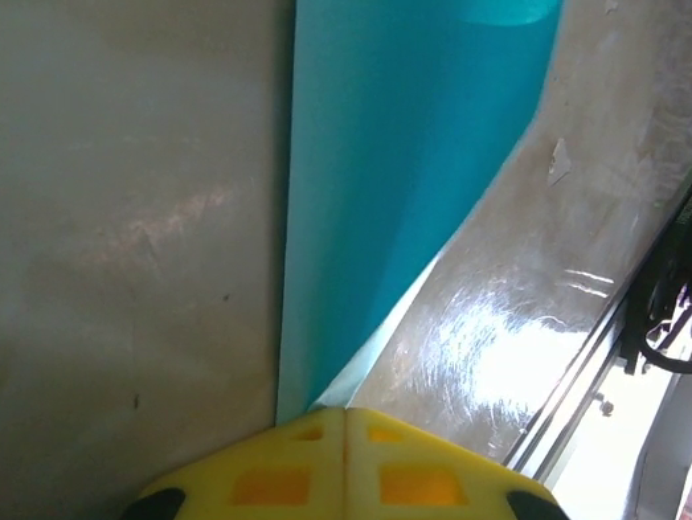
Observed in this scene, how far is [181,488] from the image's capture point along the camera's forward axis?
65 millimetres

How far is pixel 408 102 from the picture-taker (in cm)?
8.2

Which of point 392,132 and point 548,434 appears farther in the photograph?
point 548,434

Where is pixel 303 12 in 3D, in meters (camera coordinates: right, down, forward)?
(-0.005, -0.031, 0.064)

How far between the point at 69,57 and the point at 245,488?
5.7 centimetres

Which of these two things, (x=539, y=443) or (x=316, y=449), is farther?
(x=539, y=443)

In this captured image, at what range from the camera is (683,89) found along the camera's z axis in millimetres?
249

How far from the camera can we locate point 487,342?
0.14m

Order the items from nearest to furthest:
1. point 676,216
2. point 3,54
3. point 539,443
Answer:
point 3,54 → point 539,443 → point 676,216

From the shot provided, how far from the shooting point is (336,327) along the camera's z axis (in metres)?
0.09

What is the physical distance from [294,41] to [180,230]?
0.03 metres

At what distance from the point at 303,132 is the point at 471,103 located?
0.04 meters

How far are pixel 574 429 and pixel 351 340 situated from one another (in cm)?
22.5

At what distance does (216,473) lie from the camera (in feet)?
0.23

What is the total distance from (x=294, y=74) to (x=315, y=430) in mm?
53

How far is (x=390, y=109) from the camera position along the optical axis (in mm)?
80

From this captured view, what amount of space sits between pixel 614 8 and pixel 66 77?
0.512ft

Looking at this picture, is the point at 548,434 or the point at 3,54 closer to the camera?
the point at 3,54

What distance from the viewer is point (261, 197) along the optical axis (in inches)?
2.69

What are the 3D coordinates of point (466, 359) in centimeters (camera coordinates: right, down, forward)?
(3.1, 2.6, 13.6)

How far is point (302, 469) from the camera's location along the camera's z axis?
2.84 inches

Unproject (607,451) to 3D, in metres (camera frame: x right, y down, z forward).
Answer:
(0.185, 0.135, 0.370)

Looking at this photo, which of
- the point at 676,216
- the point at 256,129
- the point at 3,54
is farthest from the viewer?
the point at 676,216
